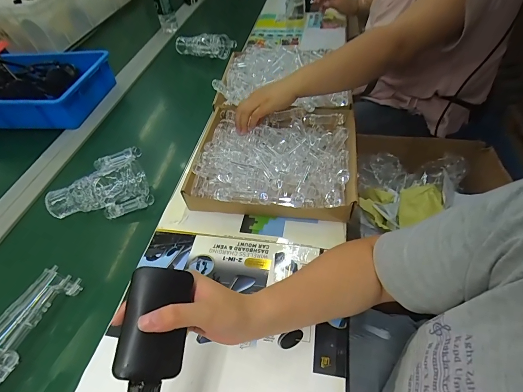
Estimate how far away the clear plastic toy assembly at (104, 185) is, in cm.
59.5
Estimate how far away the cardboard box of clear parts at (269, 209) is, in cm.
60.6
